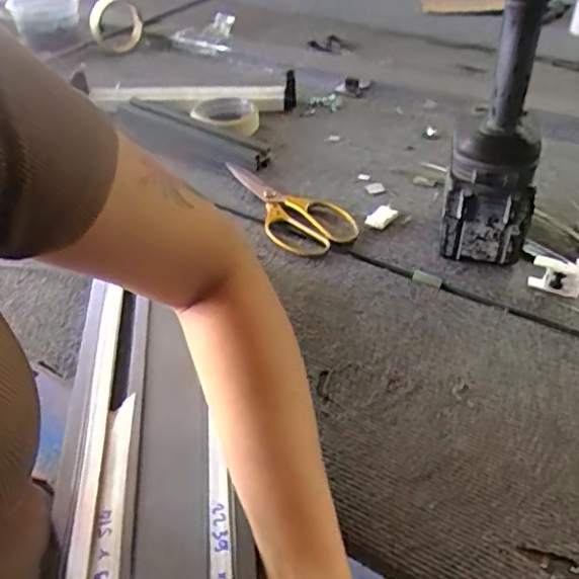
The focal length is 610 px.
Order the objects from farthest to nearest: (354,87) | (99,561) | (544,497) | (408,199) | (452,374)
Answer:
(354,87)
(408,199)
(452,374)
(544,497)
(99,561)

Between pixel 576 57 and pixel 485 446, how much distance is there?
1.65 metres

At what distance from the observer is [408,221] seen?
2.180ft

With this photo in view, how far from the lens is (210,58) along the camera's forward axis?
109.4cm

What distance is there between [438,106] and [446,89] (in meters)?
0.03

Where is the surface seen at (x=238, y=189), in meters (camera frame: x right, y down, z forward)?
(-0.059, -0.116, 0.706)

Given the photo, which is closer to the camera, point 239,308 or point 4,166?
point 4,166

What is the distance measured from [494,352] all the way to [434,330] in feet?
0.18

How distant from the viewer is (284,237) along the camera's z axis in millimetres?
639

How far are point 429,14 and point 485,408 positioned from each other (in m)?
1.53

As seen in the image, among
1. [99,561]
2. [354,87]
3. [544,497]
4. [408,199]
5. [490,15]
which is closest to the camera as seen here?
[99,561]

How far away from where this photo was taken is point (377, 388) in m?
0.48

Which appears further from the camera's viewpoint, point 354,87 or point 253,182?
point 354,87

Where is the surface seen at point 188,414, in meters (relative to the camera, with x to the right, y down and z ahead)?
(-0.072, 0.090, 0.435)

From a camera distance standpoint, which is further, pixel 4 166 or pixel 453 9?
pixel 453 9

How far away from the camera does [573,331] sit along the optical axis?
0.52m

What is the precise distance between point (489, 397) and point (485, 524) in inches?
4.24

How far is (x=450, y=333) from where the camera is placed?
53.0cm

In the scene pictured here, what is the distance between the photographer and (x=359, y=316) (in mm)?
547

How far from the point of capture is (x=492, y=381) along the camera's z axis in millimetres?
484

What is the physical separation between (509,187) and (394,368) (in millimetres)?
192

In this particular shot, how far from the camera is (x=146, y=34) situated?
1163 millimetres

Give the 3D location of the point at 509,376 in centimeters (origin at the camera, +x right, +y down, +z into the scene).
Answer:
(17.7, 7.0, 48.8)
